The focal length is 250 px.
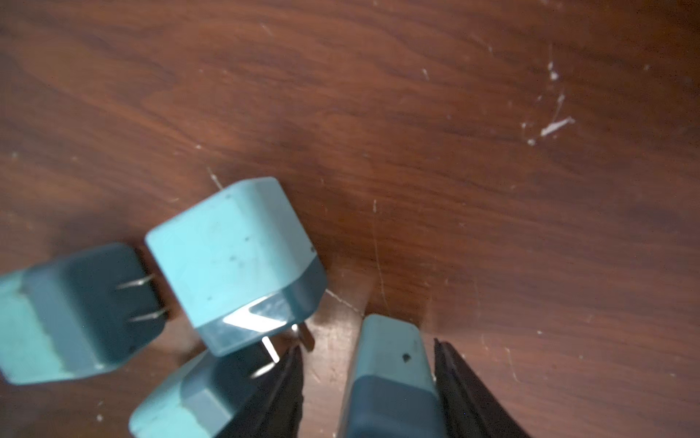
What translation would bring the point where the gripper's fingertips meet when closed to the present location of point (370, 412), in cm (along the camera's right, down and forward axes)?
(0.3, -0.5, -3.3)

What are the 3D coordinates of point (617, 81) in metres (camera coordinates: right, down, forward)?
(0.083, -0.041, 0.078)

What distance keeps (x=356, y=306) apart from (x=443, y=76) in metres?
0.084

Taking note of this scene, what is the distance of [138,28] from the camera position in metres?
0.081

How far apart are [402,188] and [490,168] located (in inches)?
1.22

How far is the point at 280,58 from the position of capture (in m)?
0.080

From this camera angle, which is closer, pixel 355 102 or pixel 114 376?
pixel 355 102

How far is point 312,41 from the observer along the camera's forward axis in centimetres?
7.8

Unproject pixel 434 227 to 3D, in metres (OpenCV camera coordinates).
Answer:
(0.030, 0.002, 0.092)

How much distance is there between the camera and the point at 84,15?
0.082 meters

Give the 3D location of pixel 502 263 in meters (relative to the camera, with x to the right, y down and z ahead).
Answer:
(0.056, 0.015, 0.094)

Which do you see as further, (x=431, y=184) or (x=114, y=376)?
(x=114, y=376)

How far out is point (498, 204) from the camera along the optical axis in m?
0.089

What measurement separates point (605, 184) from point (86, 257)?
17.8 cm

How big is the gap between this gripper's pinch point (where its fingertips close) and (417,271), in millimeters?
40

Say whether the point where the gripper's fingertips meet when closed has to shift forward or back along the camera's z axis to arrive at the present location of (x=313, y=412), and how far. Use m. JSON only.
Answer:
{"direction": "forward", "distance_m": 0.022}

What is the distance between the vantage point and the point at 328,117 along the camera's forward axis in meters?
0.084

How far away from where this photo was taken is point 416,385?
7.1 cm

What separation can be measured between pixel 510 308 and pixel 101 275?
0.151m

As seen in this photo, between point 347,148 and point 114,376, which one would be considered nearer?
point 347,148

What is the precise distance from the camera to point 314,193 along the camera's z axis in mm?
91

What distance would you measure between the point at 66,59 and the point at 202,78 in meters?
0.049

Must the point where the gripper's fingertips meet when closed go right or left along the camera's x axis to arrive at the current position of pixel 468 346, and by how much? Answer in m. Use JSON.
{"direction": "right", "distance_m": 0.047}

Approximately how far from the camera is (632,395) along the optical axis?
0.342 feet

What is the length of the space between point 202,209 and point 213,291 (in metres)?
0.022
